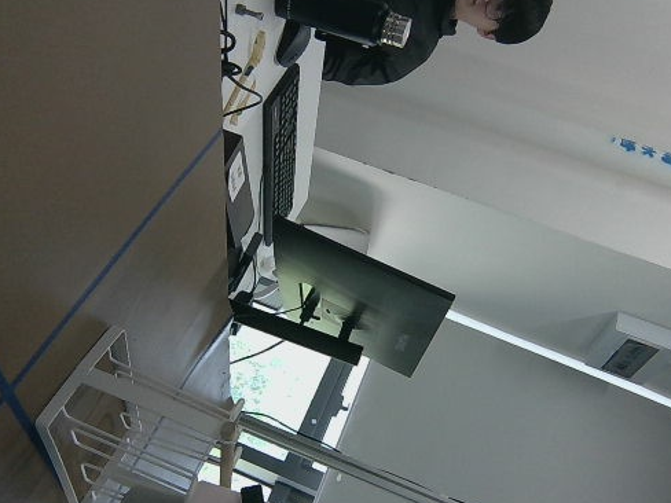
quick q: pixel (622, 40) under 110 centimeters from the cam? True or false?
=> False
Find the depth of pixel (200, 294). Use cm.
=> Approx. 91.2 centimeters
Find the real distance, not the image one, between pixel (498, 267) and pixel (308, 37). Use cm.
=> Approx. 157.5 centimeters
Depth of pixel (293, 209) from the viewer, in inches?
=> Approx. 67.5 inches
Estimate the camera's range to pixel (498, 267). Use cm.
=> Approx. 254.9 centimeters
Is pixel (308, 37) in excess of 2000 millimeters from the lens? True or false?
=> False
